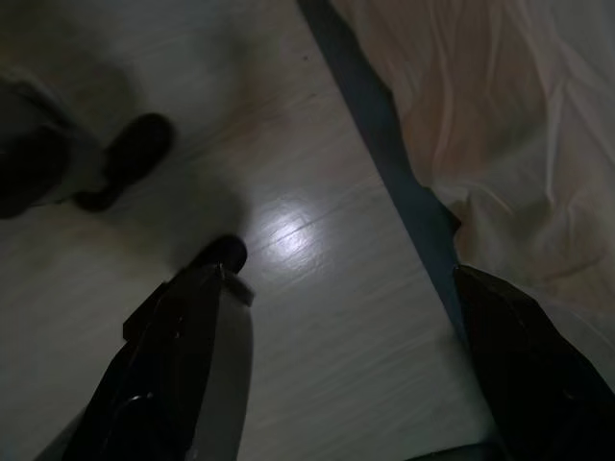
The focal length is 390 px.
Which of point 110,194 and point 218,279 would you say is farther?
point 110,194

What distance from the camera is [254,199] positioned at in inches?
25.95

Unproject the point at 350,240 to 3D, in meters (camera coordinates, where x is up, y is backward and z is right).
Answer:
(-0.025, -0.661, 0.072)

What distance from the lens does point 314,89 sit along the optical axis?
620 mm

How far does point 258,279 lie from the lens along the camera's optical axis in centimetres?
65.3

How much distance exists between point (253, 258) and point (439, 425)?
1.587 ft

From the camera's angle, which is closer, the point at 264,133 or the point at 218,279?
the point at 218,279

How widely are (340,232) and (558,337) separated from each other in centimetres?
57.8

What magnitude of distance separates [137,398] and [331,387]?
68.3cm

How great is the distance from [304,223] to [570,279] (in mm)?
420

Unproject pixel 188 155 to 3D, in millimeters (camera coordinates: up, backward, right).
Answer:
(116, -635, -194)

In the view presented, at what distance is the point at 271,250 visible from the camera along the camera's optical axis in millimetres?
652

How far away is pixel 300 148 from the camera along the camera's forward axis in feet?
2.121

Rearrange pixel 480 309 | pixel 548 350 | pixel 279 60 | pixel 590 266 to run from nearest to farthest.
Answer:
pixel 548 350
pixel 480 309
pixel 590 266
pixel 279 60

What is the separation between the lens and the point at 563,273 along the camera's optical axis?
28.7cm

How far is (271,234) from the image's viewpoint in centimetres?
65.6

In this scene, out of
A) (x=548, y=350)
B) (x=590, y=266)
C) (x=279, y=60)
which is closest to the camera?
(x=548, y=350)

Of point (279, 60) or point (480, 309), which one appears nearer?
point (480, 309)

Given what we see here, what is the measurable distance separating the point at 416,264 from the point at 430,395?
0.258 m

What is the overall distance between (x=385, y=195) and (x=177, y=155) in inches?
13.60

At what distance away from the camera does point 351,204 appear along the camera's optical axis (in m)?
0.649

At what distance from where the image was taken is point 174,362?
7.4 centimetres

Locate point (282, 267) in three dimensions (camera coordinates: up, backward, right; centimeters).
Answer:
(-6.9, -65.5, -4.2)
